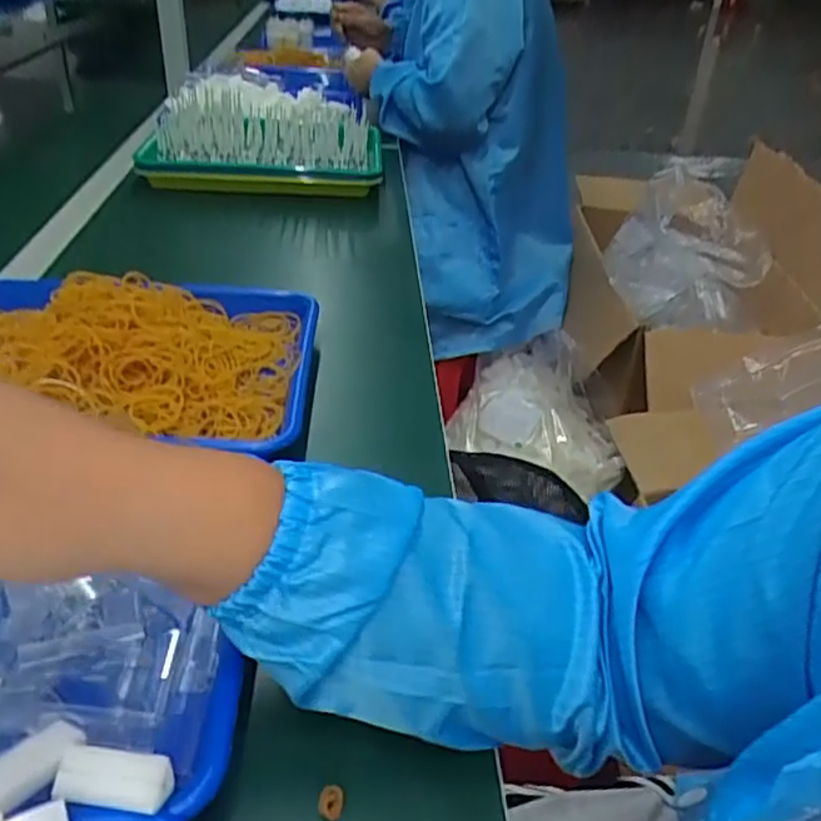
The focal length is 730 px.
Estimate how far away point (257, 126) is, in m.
1.024
